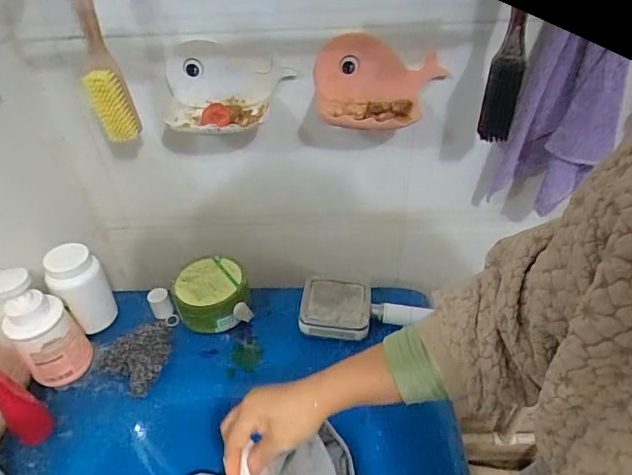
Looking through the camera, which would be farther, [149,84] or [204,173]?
[204,173]

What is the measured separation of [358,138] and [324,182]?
0.09m

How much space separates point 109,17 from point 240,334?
42.2 centimetres

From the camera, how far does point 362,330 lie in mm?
581

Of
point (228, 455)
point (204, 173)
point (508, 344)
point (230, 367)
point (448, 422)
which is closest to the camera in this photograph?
point (508, 344)

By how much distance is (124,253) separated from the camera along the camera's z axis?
0.76 metres

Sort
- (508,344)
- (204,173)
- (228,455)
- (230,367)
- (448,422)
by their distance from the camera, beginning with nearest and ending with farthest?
1. (508,344)
2. (228,455)
3. (448,422)
4. (230,367)
5. (204,173)

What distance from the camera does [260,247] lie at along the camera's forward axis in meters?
0.76

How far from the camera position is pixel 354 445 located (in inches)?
20.66

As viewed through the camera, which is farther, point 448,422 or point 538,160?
point 538,160

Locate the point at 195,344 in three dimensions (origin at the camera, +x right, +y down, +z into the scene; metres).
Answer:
(-0.158, 0.140, 0.601)

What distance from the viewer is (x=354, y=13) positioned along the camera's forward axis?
1.637ft

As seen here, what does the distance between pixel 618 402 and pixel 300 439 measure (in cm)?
26.4

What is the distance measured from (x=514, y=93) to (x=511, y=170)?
12.8 centimetres

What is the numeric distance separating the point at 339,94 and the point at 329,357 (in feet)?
1.10

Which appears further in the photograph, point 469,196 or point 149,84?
point 469,196

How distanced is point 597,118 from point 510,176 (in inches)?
4.91

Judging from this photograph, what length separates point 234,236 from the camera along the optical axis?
2.457 ft

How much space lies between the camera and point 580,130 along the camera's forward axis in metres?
0.54

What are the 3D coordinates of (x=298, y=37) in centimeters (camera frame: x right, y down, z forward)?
(-2.0, -23.6, 54.2)

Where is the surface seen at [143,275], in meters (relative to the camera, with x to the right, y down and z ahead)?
(-0.298, 0.066, 0.791)

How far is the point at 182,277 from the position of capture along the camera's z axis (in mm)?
626

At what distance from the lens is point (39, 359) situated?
0.53 metres
